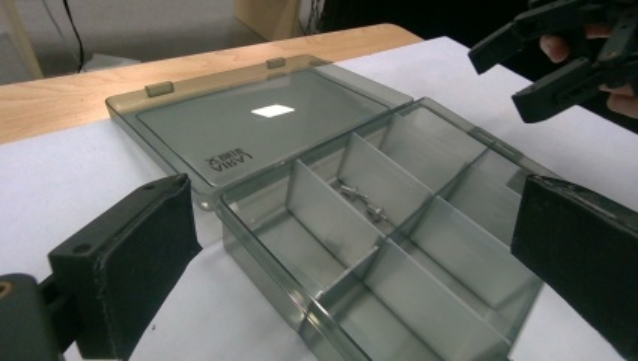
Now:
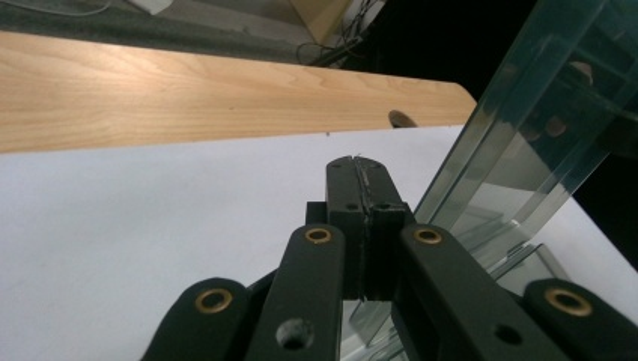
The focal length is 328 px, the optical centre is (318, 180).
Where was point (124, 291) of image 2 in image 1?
[48, 224]
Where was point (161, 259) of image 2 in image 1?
[79, 200]
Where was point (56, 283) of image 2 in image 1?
out of view
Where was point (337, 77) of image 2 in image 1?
[252, 51]
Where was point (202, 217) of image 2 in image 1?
[113, 167]
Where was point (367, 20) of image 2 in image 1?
[321, 12]
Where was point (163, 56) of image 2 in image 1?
[80, 77]
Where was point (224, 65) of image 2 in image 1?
[138, 69]
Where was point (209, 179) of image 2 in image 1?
[118, 142]
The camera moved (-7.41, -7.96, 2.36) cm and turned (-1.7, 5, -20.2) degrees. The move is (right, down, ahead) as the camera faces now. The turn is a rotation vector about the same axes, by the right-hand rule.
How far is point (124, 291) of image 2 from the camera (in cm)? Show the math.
Same point in image 1: (48, 224)
Lens distortion: small
Corrected for the turn = (48, 224) rotated by (1.7, -5, 20.2) degrees = (0, 109)
Disparity in y = 109 − 291 = -182 px
Pixels from centre = 109 − 180 = -71 px
Depth = (focal length × move down − pixels from centre × move ahead) / disparity = (328 × (-7.96) − (-71) × 2.36) / (-182) = (-2610.88 − (-167.56)) / (-182) = -2443.32 / (-182) = 13.4 cm
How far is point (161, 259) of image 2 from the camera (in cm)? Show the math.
Same point in image 1: (79, 200)
Lens distortion: small
Corrected for the turn = (79, 200) rotated by (1.7, -5, 20.2) degrees = (42, 96)
Disparity in y = 96 − 259 = -163 px
Pixels from centre = 96 − 180 = -84 px
Depth = (focal length × move down − pixels from centre × move ahead) / disparity = (328 × (-7.96) − (-84) × 2.36) / (-163) = (-2610.88 − (-198.24)) / (-163) = -2412.64 / (-163) = 14.8 cm
